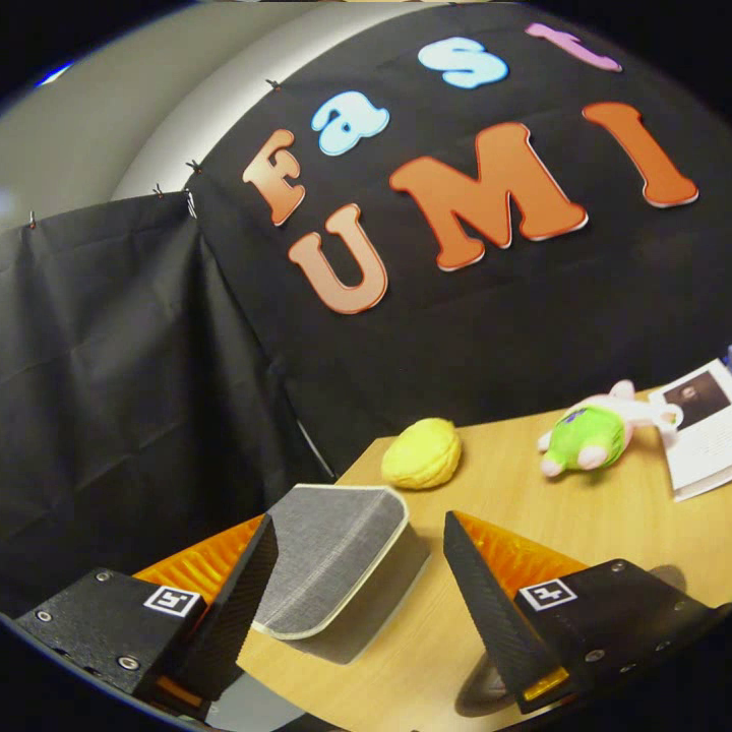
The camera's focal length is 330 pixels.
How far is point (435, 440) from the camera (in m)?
0.619
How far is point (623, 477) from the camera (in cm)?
37.5
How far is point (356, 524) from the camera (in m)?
0.350
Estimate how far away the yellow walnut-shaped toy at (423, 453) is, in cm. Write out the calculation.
Physical size: about 14.6 cm
Opposite edges: (384, 453), (460, 453)
Apparent size = 460 - 384 = 76 px
Distance = focal length * physical size / apparent size = 330 * 14.6 / 76 = 63.4 cm
